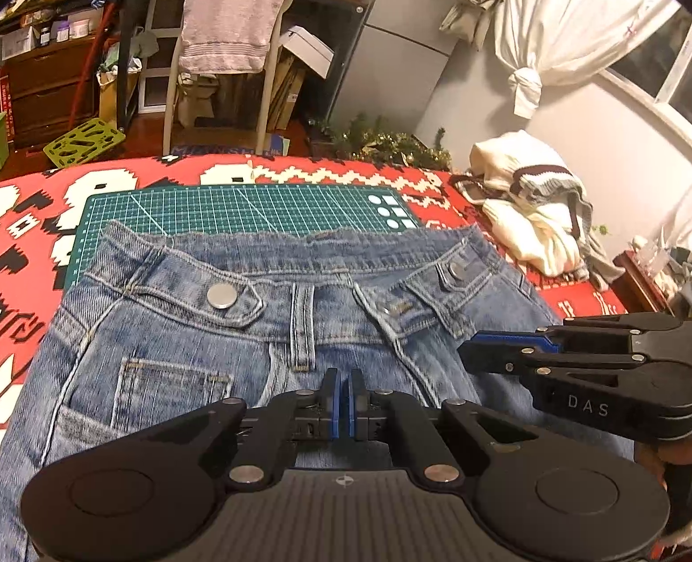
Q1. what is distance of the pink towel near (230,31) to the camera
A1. Approx. 70.2 centimeters

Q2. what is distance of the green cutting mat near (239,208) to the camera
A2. Approx. 25.0 centimeters

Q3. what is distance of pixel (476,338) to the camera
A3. Approx. 19.5 centimeters

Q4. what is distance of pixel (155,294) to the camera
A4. Approx. 15.8 centimeters

